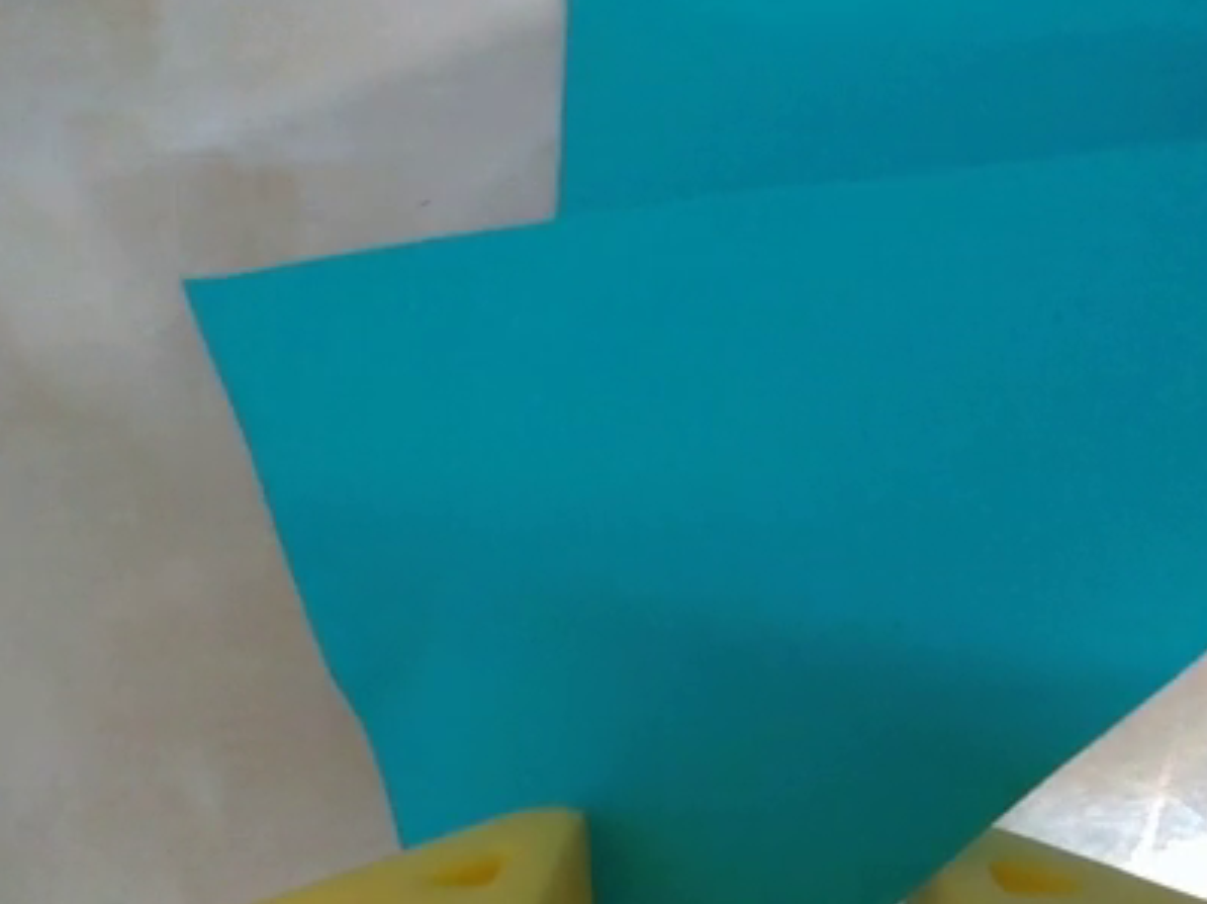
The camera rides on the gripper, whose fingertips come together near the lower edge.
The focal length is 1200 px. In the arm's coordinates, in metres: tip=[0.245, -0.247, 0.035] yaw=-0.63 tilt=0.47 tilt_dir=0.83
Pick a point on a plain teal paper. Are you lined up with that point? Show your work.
Plain teal paper: at (750, 529)
Spot straight below the gripper: (750, 866)
Gap right in the picture ~ 0.001 m
Gap up in the picture ~ 0.026 m
Picture right, in the arm's axes = (cos(yaw), sin(yaw)) = (cos(-0.63), sin(-0.63)) = (0.808, -0.589)
Picture up, in the arm's axes = (-sin(yaw), cos(yaw)) = (0.589, 0.808)
Move = gap right * picture right + gap up * picture up = 0.001 * (0.808, -0.589) + 0.026 * (0.589, 0.808) = (0.016, 0.020) m
Target = tip + move = (0.245, -0.247) + (0.016, 0.020) = (0.261, -0.227) m
Distance to move = sqrt(0.016**2 + 0.020**2) = 0.026 m
Lined up (within 0.02 m)? 0.026 >= 0.02, so no
